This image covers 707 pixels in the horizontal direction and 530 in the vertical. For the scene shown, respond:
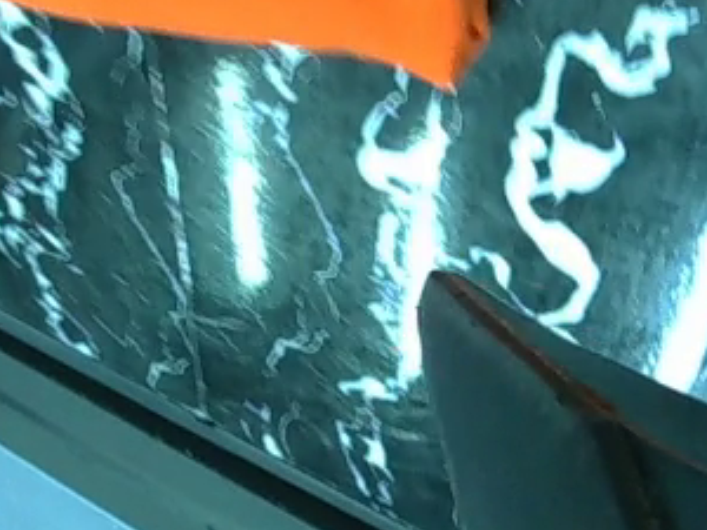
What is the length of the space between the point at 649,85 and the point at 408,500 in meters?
0.211

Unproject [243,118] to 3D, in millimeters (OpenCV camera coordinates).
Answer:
(-31, -41, 257)

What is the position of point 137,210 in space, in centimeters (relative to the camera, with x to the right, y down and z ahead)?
(-7.6, -1.9, 31.7)

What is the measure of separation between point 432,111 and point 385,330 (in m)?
0.091

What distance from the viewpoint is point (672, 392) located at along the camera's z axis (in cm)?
10.1

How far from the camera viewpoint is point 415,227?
25.5 cm

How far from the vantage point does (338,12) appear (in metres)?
0.187

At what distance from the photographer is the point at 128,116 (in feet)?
0.926

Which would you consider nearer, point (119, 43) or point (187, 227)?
point (119, 43)

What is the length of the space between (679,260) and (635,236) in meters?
0.011

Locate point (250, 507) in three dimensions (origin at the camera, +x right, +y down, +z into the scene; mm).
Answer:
(-49, 111, 437)

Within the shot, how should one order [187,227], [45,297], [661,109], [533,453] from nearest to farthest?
[533,453] < [661,109] < [187,227] < [45,297]

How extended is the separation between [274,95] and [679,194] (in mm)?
101

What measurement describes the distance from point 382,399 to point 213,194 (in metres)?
0.092

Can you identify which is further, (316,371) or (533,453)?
(316,371)

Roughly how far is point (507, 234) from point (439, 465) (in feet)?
0.391

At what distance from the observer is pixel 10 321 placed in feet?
1.452

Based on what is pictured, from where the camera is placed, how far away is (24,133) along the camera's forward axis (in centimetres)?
31.9

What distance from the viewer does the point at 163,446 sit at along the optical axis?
443 millimetres

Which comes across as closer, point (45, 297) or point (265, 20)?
point (265, 20)

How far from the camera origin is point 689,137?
198 mm

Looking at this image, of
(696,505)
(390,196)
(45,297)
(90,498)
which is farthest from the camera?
(90,498)

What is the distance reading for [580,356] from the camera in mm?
111
